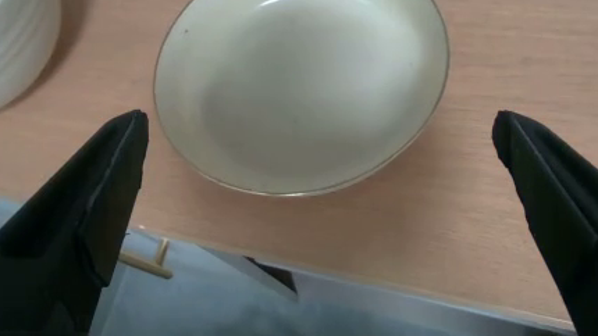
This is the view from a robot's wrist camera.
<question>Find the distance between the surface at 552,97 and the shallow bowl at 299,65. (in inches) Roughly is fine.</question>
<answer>about 5 inches</answer>
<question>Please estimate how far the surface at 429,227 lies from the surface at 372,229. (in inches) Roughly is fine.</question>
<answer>about 1 inch</answer>
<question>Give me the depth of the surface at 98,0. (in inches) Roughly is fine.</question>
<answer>about 12 inches</answer>
